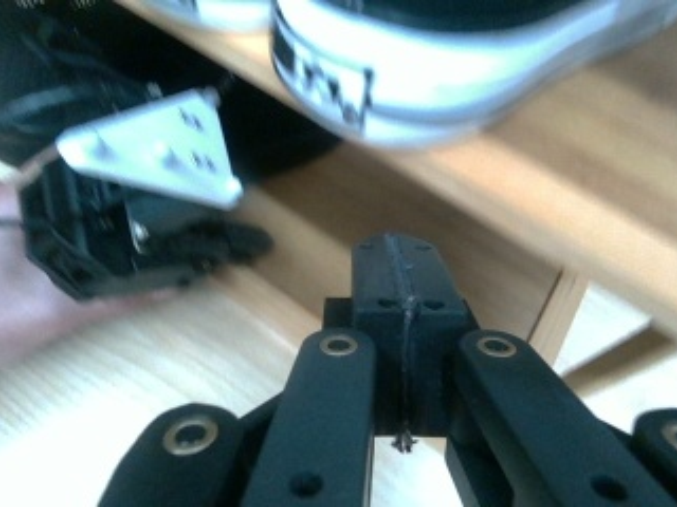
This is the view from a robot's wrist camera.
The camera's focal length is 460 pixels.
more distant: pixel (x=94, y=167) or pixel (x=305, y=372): pixel (x=94, y=167)
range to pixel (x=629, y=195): 0.13 m
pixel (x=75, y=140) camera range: 0.13 m
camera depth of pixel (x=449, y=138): 0.13 m
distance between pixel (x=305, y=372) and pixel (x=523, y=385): 0.03 m
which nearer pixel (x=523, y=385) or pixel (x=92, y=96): pixel (x=523, y=385)
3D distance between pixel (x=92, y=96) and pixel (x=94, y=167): 0.07 m
